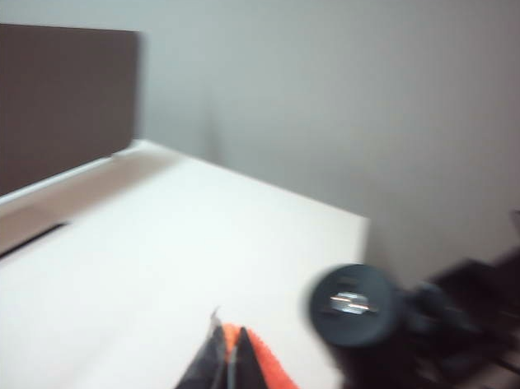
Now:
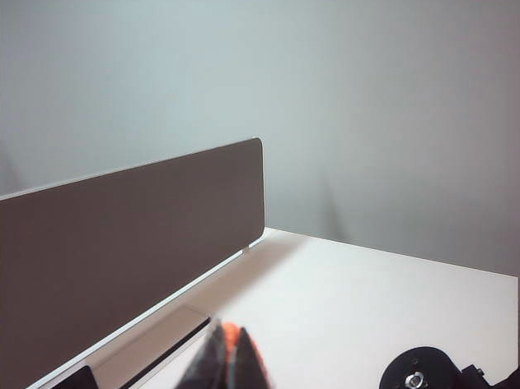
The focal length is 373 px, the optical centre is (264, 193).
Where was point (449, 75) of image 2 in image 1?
[350, 17]
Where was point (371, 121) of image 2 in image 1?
[269, 46]
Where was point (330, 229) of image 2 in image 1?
[209, 152]
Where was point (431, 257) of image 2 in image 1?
[297, 192]
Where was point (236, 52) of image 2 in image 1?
out of view
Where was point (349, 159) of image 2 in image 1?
[240, 83]
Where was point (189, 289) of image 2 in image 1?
[37, 190]
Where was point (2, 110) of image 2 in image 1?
out of view
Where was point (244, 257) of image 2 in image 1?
[109, 166]
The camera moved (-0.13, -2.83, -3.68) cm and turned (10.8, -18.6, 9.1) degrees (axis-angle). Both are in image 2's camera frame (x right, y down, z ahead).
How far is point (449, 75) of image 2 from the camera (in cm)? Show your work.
Match in image 1: (350, 17)
Lens distortion: small
With the camera's turn undone = (350, 17) rotated by (-10.8, 18.6, -9.1) degrees = (454, 60)
Parallax in y = 60 - 75 = -15 px
Pixels from centre = 60 - 193 = -133 px
Depth = (focal length * move down - pixels from centre * move ahead) / parallax = (373 * (-2.83) - (-133) * (-3.68)) / (-15) = (-1055.59 - 489.44) / (-15) = -1545.03 / (-15) = 103.0 cm
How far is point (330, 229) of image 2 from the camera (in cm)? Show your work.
Match in image 1: (209, 152)
Lens distortion: small
With the camera's turn undone = (209, 152) rotated by (-10.8, 18.6, -9.1) degrees = (331, 222)
Parallax in y = 222 - 229 = -7 px, too small to triangulate
Depth by eye ≈ 140.3 cm
